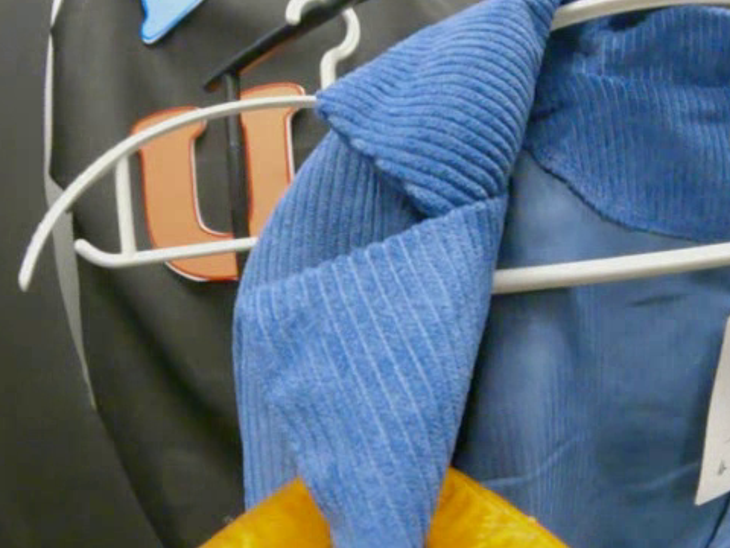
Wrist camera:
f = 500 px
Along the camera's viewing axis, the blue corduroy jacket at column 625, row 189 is 0.119 metres out.
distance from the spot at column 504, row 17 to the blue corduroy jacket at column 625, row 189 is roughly 0.062 metres
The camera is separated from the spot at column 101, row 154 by 0.667 metres.
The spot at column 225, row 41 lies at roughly 0.603 metres from the camera.
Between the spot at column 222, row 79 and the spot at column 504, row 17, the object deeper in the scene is the spot at column 222, row 79.
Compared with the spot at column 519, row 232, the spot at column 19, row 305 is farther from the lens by 0.484 metres.
